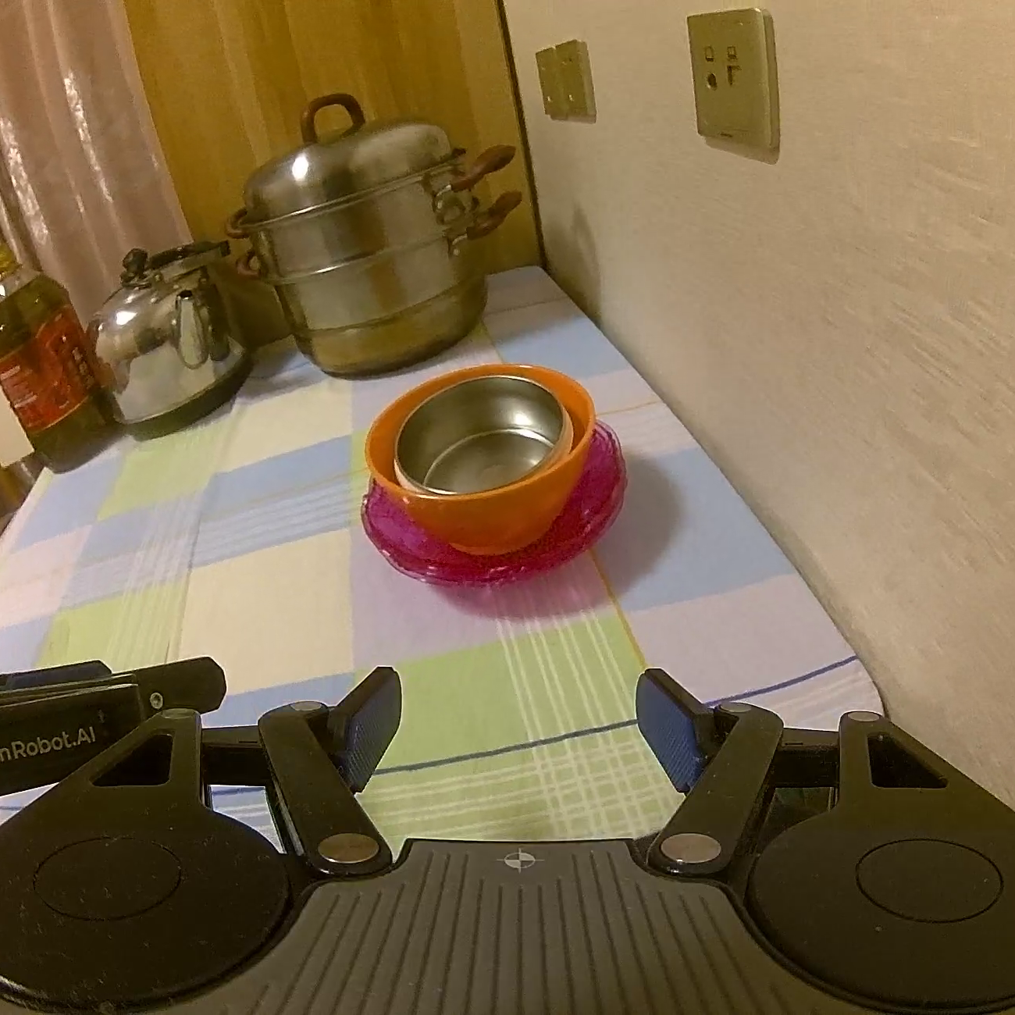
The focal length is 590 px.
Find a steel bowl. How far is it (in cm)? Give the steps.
Pixel: (479, 435)
Edge pixels: (394, 453), (566, 414)
Size in the image = √((566 - 394)² + (453 - 414)²) = 176 px
Real size ≈ 11.6 cm
Distance = focal length · real size / size in the image = 590 · 11.6 / 176 = 38.9 cm
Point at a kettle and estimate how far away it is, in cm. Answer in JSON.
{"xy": [170, 354], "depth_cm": 63.0}
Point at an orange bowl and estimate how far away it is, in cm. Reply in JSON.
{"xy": [487, 523], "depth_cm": 34.6}
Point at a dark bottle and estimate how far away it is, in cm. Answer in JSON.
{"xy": [36, 350], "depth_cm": 56.7}
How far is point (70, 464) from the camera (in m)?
0.680
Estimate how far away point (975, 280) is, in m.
0.154
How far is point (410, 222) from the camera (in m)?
0.547
